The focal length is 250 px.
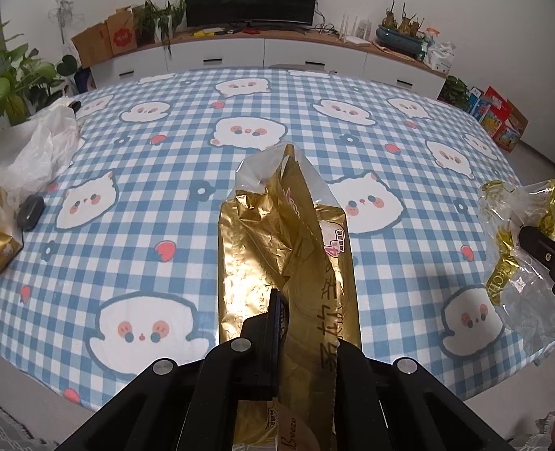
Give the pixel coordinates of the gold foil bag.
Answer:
(285, 264)

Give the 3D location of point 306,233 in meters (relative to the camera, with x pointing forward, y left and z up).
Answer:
(0.121, -0.014, -0.004)

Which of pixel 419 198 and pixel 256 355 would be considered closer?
pixel 256 355

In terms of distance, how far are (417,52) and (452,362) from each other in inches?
65.54

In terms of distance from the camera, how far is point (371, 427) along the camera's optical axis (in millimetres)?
42

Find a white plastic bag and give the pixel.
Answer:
[31, 155]

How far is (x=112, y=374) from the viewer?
149 mm

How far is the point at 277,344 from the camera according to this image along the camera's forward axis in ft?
0.267

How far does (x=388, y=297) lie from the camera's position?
0.680 feet

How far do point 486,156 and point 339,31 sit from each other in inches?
50.21

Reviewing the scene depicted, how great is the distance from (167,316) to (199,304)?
31 millimetres

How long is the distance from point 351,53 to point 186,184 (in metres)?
1.334

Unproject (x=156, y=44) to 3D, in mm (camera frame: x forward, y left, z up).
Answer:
(1006, 689, 1033)

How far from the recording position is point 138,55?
1025 millimetres

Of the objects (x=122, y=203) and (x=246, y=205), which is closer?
(x=246, y=205)

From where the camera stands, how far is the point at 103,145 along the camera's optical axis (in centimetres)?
30.7

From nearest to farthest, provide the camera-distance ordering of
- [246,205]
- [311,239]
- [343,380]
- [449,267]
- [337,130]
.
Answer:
[343,380], [311,239], [246,205], [449,267], [337,130]

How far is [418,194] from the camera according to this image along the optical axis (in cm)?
28.4

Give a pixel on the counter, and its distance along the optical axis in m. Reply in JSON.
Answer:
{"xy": [156, 199], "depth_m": 0.252}

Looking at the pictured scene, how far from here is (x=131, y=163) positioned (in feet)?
0.927
